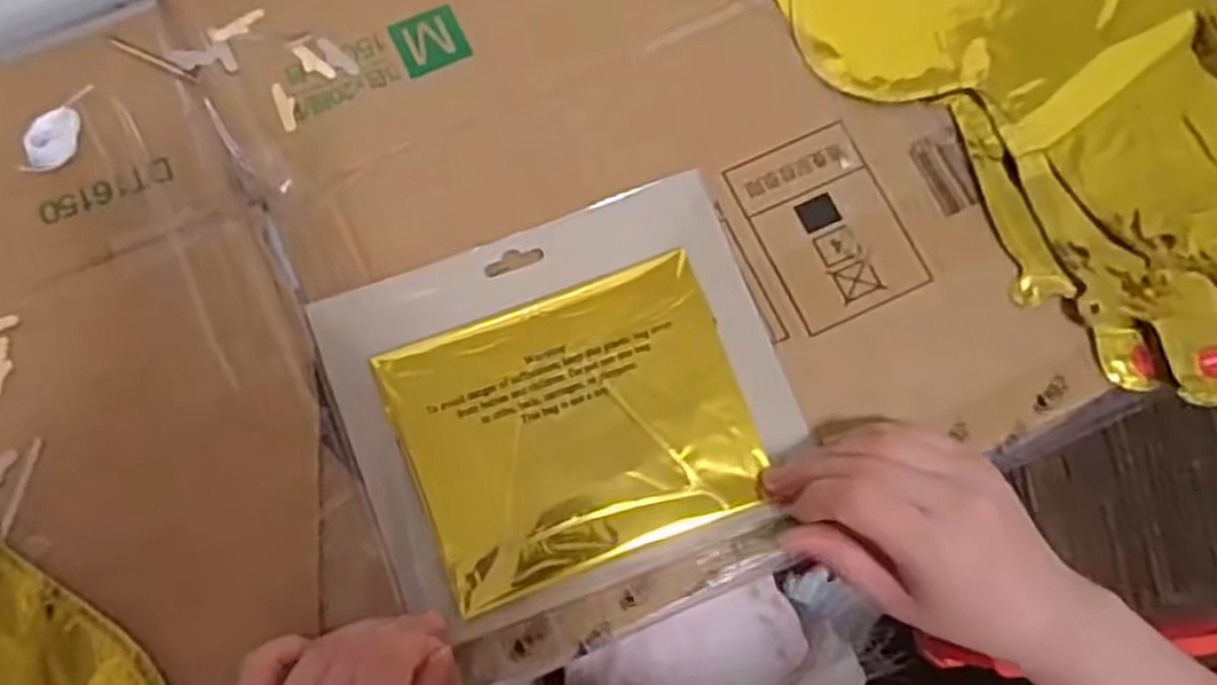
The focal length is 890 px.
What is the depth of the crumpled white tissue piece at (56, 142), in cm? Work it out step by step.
Opposite edges: (52, 109), (52, 171)
Real size ≈ 3.0 cm
Size in the image = 171 - 109 = 62 px
Distance = focal length × real size / size in the image = 890 × 3.0 / 62 = 43.1 cm
